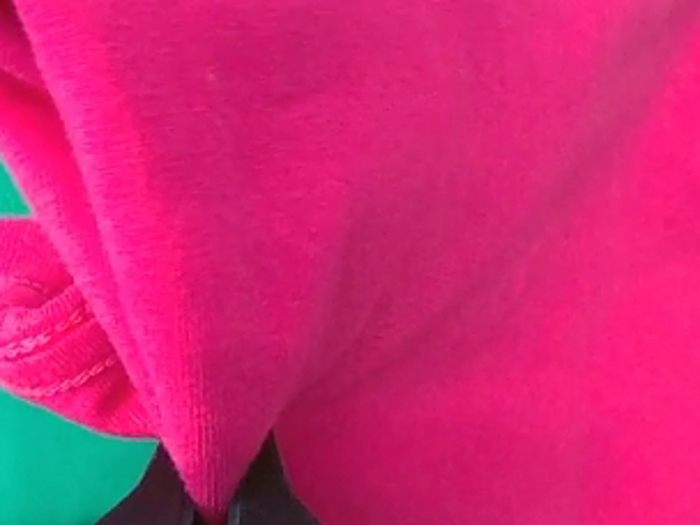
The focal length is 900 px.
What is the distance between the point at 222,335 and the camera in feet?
0.336

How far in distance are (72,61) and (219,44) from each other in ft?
0.059

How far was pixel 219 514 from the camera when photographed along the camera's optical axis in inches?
3.92

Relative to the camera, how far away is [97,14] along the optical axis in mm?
96

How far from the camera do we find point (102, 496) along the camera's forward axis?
35.1 centimetres

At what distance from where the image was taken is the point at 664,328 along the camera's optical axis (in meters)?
0.225

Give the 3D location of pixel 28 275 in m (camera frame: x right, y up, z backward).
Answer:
(-0.044, -0.002, -0.121)

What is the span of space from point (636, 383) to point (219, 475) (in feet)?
0.457

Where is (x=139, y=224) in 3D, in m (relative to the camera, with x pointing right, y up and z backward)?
(-0.023, 0.004, -0.099)

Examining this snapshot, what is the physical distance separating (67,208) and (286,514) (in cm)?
4.5

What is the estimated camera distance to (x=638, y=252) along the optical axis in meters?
0.222

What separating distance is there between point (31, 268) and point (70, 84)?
35 mm

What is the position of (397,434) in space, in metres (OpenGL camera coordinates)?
(0.008, -0.029, -0.154)

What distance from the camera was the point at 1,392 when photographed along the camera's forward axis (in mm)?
398

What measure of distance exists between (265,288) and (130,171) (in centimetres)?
2.1

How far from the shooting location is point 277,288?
107mm

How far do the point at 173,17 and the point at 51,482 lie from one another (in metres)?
0.310

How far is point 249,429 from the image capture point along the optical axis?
0.343ft
